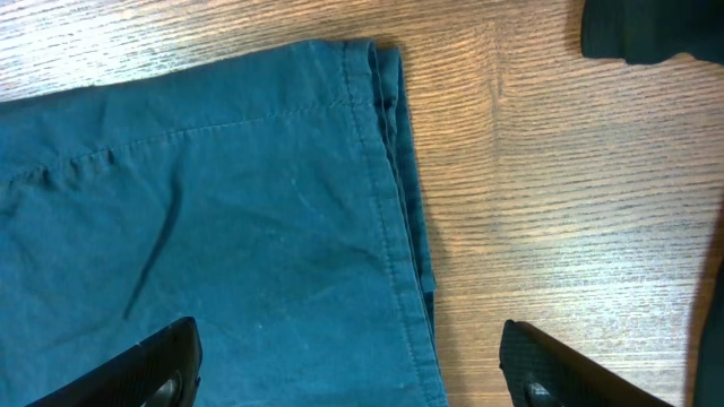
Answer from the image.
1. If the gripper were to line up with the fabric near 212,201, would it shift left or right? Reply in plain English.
Hmm, left.
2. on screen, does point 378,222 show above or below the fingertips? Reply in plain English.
In the picture, point 378,222 is above the fingertips.
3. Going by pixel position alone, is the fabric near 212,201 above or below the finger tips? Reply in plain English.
In the 2D image, the fabric near 212,201 is above the finger tips.
